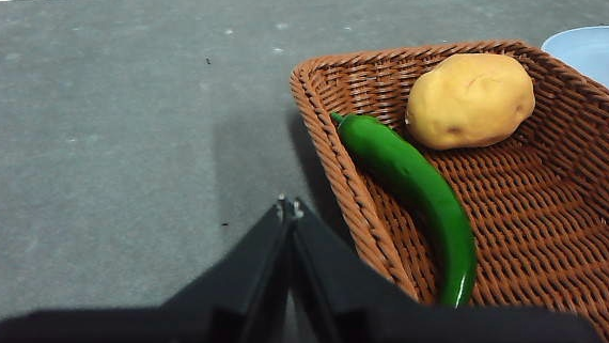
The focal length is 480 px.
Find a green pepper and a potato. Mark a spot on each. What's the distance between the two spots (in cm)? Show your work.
Green pepper: at (377, 147), depth: about 30.2 cm
Potato: at (471, 102), depth: about 30.7 cm
Offset across the image: about 6.6 cm
Depth offset = 30.7 - 30.2 = 0.5 cm
Total distance = sqrt(offset across the image^2 + depth offset^2) = sqrt(6.6^2 + 0.5^2) = 6.6 cm
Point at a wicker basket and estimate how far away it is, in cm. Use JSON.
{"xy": [541, 192], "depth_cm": 30.4}
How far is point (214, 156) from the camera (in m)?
0.364
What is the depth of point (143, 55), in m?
0.525
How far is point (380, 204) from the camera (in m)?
0.298
